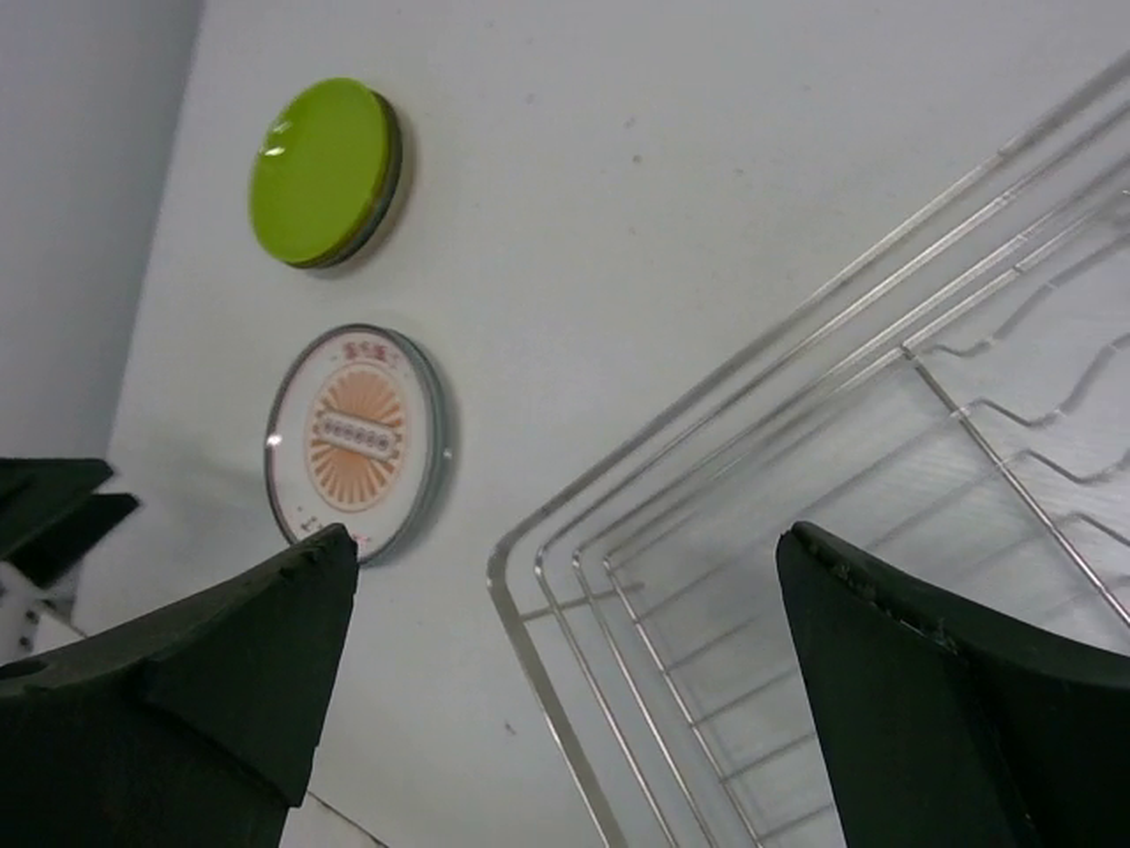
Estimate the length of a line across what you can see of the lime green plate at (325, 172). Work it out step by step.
Physical span ≈ 14.8 cm
Opposite edges: (286, 263), (365, 85)
Span in pixels = √((365 − 286)² + (263 − 85)²) = 195 px
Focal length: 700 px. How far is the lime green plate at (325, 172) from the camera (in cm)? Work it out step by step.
Depth = focal length × physical span ÷ span in pixels = 700 × 14.8 ÷ 195 = 53.1 cm
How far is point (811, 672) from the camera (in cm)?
12.9
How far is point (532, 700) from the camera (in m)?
0.430
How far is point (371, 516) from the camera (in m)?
0.508
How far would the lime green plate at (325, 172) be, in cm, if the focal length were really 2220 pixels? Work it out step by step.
Depth = focal length × physical span ÷ span in pixels = 2220 × 14.8 ÷ 195 = 168.5 cm
